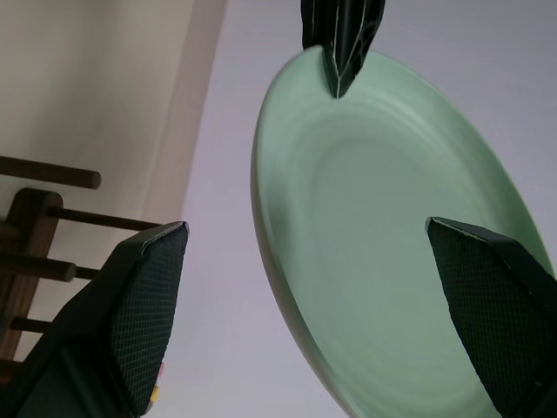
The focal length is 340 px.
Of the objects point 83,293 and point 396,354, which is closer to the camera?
point 83,293

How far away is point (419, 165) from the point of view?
0.210 meters

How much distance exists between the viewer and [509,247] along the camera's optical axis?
2.91 inches

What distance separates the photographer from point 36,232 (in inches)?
9.95

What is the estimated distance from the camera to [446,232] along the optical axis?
9.3 cm

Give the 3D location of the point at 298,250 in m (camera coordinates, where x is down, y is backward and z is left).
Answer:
(0.016, -0.133, -0.010)

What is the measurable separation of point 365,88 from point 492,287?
15.3cm

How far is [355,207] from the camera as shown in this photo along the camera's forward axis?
16.5 centimetres

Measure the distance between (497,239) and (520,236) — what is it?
0.514 feet

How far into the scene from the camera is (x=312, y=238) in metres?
0.143

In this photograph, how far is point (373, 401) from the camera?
116 mm

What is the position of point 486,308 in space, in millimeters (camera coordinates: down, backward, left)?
(22, -75, -47)

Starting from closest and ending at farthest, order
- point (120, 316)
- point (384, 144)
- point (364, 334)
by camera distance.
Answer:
point (120, 316), point (364, 334), point (384, 144)

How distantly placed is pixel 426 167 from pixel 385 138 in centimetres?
3.6

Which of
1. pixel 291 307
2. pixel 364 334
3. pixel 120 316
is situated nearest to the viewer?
pixel 120 316

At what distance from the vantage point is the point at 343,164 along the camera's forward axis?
0.175m

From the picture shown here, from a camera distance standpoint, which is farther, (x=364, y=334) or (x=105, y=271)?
(x=364, y=334)

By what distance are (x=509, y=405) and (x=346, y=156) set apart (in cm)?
13.0

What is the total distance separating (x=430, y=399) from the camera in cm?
12.9

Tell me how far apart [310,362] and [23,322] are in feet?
0.816

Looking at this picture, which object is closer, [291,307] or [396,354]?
[291,307]

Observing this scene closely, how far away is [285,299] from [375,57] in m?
0.146

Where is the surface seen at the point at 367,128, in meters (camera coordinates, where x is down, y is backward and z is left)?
(-0.047, -0.196, -0.054)
